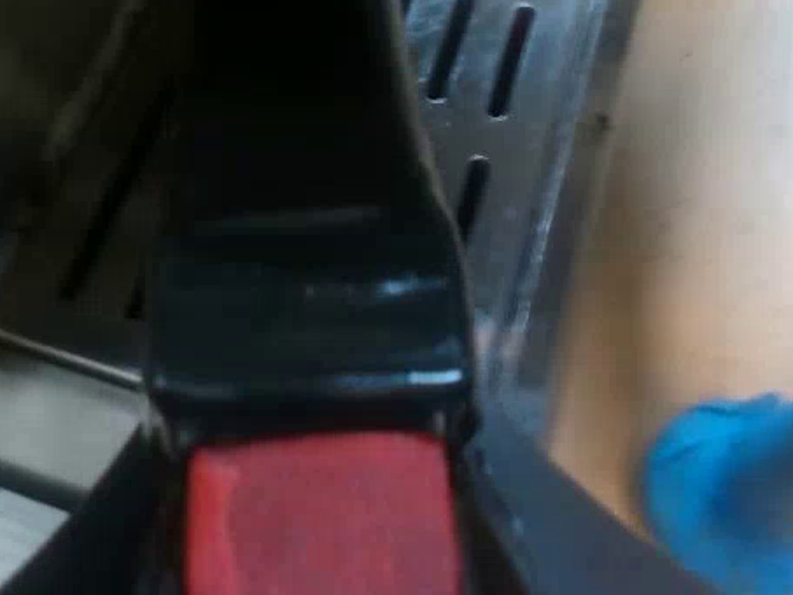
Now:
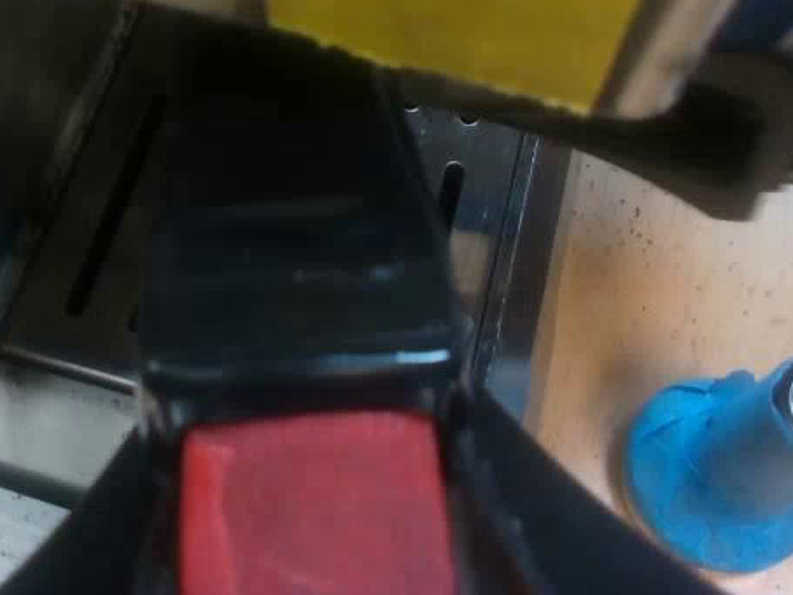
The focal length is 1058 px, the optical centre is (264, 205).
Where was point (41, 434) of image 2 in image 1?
[24, 424]
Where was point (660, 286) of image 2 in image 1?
[687, 301]
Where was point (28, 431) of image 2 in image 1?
[11, 420]
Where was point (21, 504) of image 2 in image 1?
[0, 499]
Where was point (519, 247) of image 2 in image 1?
[544, 249]
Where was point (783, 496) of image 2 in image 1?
out of view
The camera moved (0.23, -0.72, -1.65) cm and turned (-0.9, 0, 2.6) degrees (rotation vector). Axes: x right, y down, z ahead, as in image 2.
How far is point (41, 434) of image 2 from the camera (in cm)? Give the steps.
Match in image 1: (24, 424)
Lens distortion: small
With the camera's turn undone = (24, 424) rotated by (0.9, 0, -2.6) degrees = (35, 417)
Parallax in y = 417 − 434 = -17 px
Pixels from centre = 417 − 205 = 212 px
Depth = (focal length × move down − pixels from centre × move ahead) / parallax = (1058 × (-0.72) − 212 × (-1.65)) / (-17) = (-761.76 − (-349.8)) / (-17) = -411.96 / (-17) = 24.2 cm
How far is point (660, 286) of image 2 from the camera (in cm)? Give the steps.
Match in image 1: (687, 301)
Lens distortion: small
With the camera's turn undone = (687, 301) rotated by (0.9, 0, -2.6) degrees = (690, 265)
Parallax in x = 690 − 660 = 30 px
Pixels from centre = 690 − 264 = 426 px
Depth = (focal length × move right − pixels from centre × move ahead) / parallax = (1058 × 0.23 − 426 × (-1.65)) / 30 = (243.34 − (-702.9)) / 30 = 946.24 / 30 = 31.5 cm
